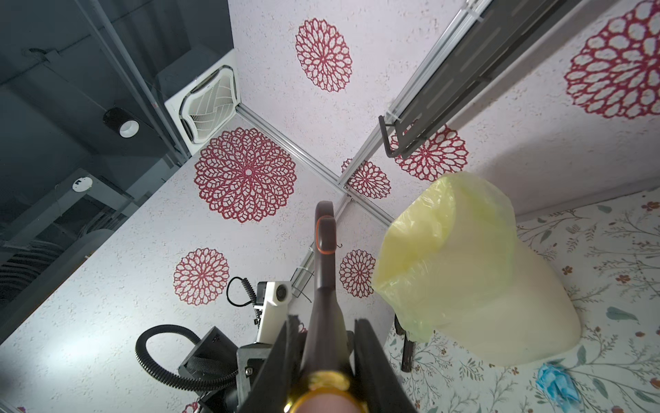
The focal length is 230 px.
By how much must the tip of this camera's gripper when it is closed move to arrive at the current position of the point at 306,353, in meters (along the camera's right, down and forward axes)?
(-0.006, -0.005, -0.021)

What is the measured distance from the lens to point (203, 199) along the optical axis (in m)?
0.839

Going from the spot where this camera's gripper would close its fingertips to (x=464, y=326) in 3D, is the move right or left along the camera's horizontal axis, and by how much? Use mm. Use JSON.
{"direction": "right", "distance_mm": 227}

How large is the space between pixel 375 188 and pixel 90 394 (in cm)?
101.7

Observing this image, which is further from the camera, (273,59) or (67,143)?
(67,143)

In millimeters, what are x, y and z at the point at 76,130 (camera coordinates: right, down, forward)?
(-2498, -652, 2286)

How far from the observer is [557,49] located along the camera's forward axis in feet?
1.200

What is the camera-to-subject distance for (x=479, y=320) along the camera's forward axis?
36.4cm

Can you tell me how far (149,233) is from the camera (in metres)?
0.763

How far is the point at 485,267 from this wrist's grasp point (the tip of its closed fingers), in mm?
313

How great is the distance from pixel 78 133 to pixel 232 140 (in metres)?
2.556

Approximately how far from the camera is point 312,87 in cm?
69.3

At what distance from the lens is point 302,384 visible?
0.204 ft

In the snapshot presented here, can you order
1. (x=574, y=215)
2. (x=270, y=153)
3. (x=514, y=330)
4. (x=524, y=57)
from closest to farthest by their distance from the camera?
(x=514, y=330) → (x=524, y=57) → (x=574, y=215) → (x=270, y=153)

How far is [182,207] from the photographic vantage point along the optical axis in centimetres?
81.4

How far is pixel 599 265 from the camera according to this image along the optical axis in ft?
1.267

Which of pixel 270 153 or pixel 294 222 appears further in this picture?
pixel 270 153

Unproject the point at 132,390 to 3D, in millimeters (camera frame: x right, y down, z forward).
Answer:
(-545, 494, 642)

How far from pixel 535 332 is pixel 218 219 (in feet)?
2.852

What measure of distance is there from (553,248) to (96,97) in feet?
11.228

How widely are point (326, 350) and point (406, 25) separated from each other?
54.2 centimetres

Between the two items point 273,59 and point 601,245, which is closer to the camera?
point 601,245

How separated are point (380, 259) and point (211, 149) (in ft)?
2.489

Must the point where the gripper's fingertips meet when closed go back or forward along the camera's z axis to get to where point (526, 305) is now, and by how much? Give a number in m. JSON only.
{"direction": "forward", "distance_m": 0.246}

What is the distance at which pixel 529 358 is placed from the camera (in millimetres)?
386

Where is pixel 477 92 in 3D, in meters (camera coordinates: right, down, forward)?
(0.242, -0.164, 0.372)

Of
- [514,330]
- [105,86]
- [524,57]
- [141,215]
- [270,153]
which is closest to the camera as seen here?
[514,330]
